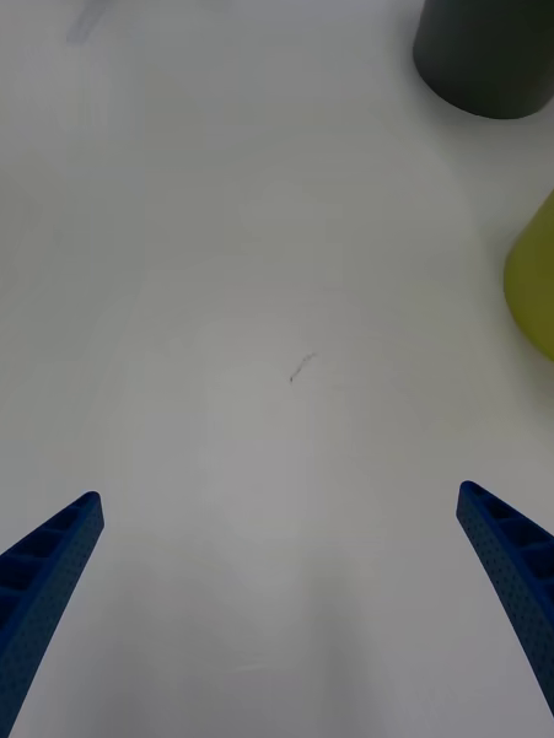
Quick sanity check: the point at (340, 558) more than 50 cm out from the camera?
No
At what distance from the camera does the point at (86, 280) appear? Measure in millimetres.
Roughly 362 mm.
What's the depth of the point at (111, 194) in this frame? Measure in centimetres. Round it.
Close to 39 cm.
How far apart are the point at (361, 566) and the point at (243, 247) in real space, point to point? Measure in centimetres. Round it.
Somewhere around 25 cm.
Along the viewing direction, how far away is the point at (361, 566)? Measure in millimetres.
Its depth is about 310 mm.
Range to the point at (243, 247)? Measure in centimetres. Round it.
About 39 cm.
